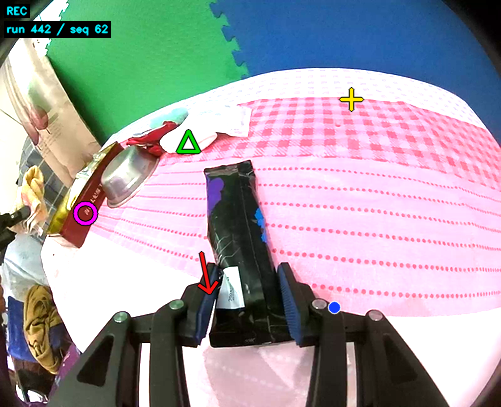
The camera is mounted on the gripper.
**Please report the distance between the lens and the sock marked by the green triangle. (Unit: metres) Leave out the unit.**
0.246

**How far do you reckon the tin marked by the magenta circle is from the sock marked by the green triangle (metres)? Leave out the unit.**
0.225

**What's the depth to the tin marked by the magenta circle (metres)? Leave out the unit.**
0.249

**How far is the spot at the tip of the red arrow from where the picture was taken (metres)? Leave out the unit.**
0.086

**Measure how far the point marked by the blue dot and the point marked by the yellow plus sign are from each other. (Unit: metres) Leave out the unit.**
0.300

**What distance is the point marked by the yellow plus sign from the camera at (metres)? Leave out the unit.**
0.234

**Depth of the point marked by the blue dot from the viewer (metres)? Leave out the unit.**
0.069

